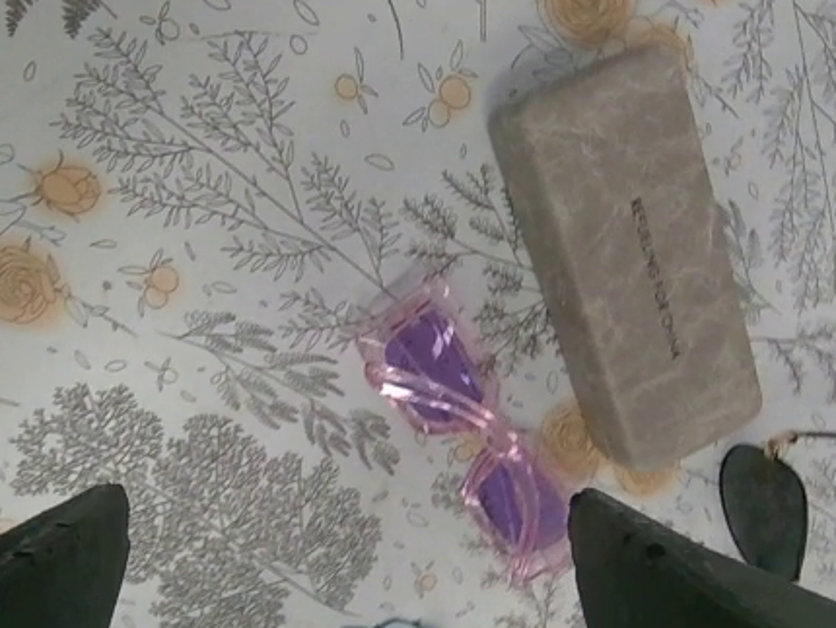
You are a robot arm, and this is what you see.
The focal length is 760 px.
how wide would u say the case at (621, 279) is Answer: about 2.8 inches
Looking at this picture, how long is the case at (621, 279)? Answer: about 6.3 inches
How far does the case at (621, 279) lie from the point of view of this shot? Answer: about 11.3 inches
